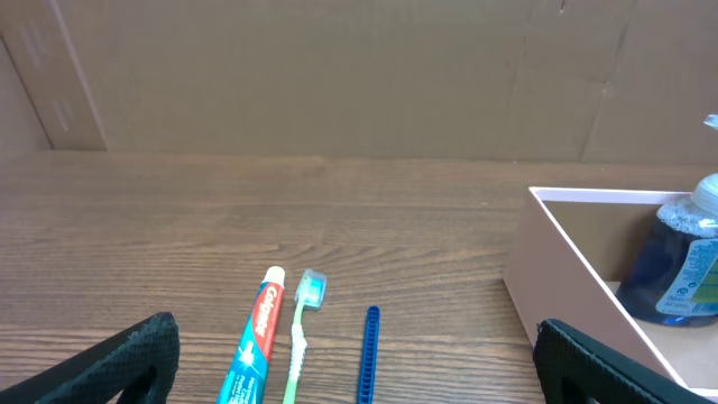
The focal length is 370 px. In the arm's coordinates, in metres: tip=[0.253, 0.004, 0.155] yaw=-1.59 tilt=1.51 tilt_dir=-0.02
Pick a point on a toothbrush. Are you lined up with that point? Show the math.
Toothbrush: at (312, 284)
Going straight down, the gripper lands: below the image
Gap right in the image ≈ -0.038 m
Gap up in the image ≈ 0.187 m
Image right, in the arm's axes = (cos(yaw), sin(yaw)) = (cos(-1.59), sin(-1.59)) = (-0.019, -1.000)
Image up, in the arm's axes = (-sin(yaw), cos(yaw)) = (1.000, -0.019)
Move = gap right · image right + gap up · image up = -0.038 · (-0.019, -1.000) + 0.187 · (1.000, -0.019) = (0.188, 0.034) m
New position = tip + move = (0.253, 0.004) + (0.188, 0.034) = (0.441, 0.038) m
Length of the move = √(0.188² + 0.034²) = 0.191 m
Lined up (within 0.02 m)? 0.191 ≥ 0.02, so no
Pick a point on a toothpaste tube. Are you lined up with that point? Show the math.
Toothpaste tube: at (242, 387)
Going straight down, the gripper lands: below the image
Gap right in the image ≈ -0.073 m
Gap up in the image ≈ 0.084 m
Image right, in the arm's axes = (cos(yaw), sin(yaw)) = (cos(-1.59), sin(-1.59)) = (-0.019, -1.000)
Image up, in the arm's axes = (-sin(yaw), cos(yaw)) = (1.000, -0.019)
Move = gap right · image right + gap up · image up = -0.073 · (-0.019, -1.000) + 0.084 · (1.000, -0.019) = (0.085, 0.071) m
New position = tip + move = (0.253, 0.004) + (0.085, 0.071) = (0.338, 0.075) m
Length of the move = √(0.085² + 0.071²) = 0.111 m
Lined up (within 0.02 m)? 0.111 ≥ 0.02, so no
